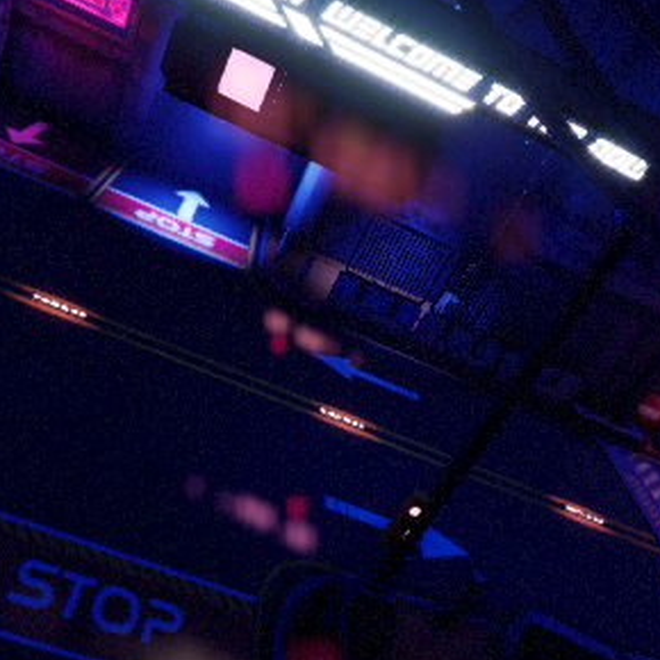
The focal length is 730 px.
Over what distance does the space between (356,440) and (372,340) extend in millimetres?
5551

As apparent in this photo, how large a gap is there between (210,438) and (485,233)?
14.1 m

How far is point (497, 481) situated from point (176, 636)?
951 cm

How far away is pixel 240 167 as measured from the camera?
83.0 feet

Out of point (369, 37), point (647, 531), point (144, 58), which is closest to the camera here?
point (369, 37)

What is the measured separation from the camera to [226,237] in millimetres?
21930

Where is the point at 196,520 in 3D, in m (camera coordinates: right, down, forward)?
(-2.04, 2.93, 10.72)

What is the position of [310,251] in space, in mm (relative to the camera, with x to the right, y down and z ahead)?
(-689, -2365, 23756)

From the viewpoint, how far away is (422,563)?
1238 centimetres

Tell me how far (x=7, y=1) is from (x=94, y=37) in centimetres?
260

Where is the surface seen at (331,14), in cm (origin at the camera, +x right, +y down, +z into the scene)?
(-2, -270, 675)

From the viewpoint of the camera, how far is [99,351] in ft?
44.3

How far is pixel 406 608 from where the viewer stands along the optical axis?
1085cm

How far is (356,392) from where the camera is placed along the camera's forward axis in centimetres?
1696

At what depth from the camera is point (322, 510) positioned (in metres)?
12.4

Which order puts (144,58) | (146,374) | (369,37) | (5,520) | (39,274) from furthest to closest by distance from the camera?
(144,58), (39,274), (146,374), (5,520), (369,37)

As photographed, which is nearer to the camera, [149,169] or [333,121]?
[333,121]

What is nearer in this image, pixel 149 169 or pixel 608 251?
pixel 608 251

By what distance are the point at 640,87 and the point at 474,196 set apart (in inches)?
205

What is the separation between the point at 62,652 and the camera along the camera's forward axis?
777cm

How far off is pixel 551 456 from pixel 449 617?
9108 mm

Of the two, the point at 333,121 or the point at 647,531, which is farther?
the point at 647,531

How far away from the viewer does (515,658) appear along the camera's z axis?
10.6m
